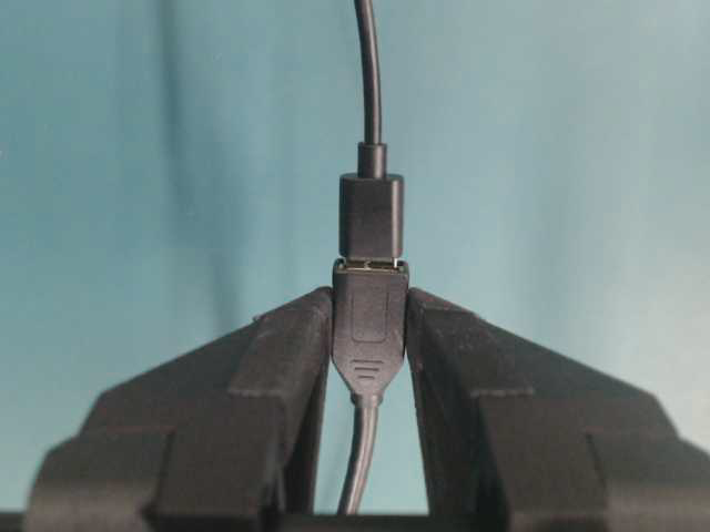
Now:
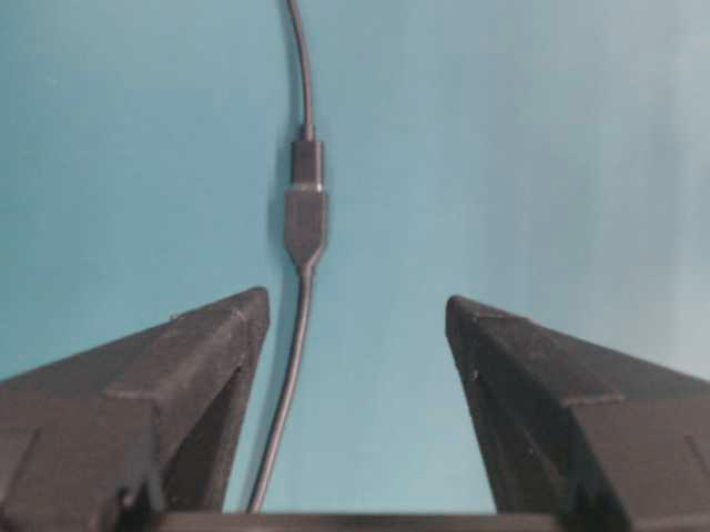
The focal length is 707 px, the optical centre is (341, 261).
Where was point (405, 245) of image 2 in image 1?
[492, 302]
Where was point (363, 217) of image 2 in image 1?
[439, 270]
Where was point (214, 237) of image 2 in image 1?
[237, 310]
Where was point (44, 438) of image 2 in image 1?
on the gripper
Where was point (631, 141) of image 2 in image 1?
out of view
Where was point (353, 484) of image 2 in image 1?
out of view
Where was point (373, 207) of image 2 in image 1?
[453, 256]
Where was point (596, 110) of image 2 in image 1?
out of view
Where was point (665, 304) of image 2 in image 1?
out of view
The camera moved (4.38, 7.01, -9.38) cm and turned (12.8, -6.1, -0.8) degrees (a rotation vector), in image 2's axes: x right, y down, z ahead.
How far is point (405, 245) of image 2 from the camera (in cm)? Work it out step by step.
In image 1: (492, 302)
Lens distortion: small
With the camera's turn undone = (492, 302) rotated by (-12.8, 6.1, 0.8) degrees = (579, 472)
Disparity in y = 472 - 245 = 227 px
Pixels from centre = 472 - 261 = 211 px
Depth = (focal length * move down - pixels from centre * move ahead) / disparity = (707 * 7.01 - 211 * (-9.38)) / 227 = (4956.07 - (-1979.18)) / 227 = 6935.25 / 227 = 30.6 cm
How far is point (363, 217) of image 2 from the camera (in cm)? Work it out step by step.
In image 1: (439, 270)
Lens distortion: small
With the camera's turn undone = (439, 270) rotated by (-12.8, 6.1, 0.8) degrees = (520, 435)
Disparity in y = 435 - 217 = 218 px
Pixels from centre = 435 - 261 = 174 px
Depth = (focal length * move down - pixels from centre * move ahead) / disparity = (707 * 7.01 - 174 * (-9.38)) / 218 = (4956.07 - (-1632.12)) / 218 = 6588.19 / 218 = 30.2 cm
